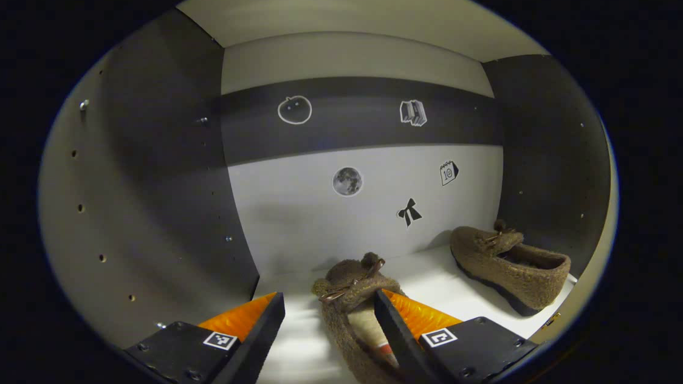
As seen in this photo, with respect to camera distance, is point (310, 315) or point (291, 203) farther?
point (291, 203)

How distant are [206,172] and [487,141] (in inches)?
17.47

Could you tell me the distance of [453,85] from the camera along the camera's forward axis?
24.6 cm

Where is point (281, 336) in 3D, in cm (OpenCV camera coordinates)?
(-6.5, 18.6, 15.4)

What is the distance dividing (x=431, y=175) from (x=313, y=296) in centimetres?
26.6

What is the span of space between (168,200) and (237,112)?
0.571ft

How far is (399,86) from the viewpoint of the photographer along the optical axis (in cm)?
23.9

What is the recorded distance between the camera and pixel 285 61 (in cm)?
21.0

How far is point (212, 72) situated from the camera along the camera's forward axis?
0.171 metres

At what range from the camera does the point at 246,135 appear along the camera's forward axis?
0.229 meters

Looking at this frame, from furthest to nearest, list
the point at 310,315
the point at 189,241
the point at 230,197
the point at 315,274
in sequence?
the point at 315,274, the point at 230,197, the point at 310,315, the point at 189,241

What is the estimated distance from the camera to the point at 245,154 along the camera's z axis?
235 mm

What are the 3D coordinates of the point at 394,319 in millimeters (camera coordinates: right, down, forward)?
(33, 84, 88)

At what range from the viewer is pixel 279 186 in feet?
0.828

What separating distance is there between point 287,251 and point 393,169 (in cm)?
21.0

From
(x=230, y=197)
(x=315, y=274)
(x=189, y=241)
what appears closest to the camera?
(x=189, y=241)

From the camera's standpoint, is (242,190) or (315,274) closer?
(242,190)

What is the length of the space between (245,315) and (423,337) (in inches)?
4.11

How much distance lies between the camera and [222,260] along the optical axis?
6.84 inches

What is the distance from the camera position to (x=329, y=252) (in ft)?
0.947

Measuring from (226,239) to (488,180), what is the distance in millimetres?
450

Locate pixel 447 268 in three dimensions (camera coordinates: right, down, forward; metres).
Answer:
(0.174, 0.136, 0.257)
